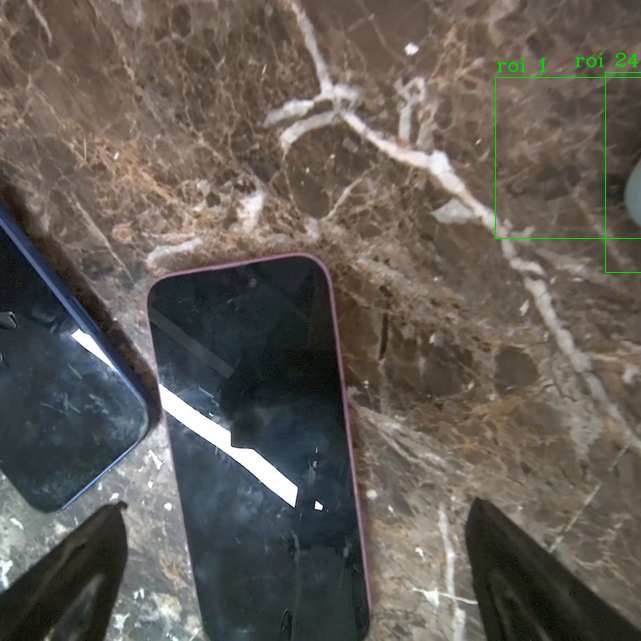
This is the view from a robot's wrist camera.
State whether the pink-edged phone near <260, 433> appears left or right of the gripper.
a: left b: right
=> a
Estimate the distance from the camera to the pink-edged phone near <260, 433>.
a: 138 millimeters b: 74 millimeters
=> a
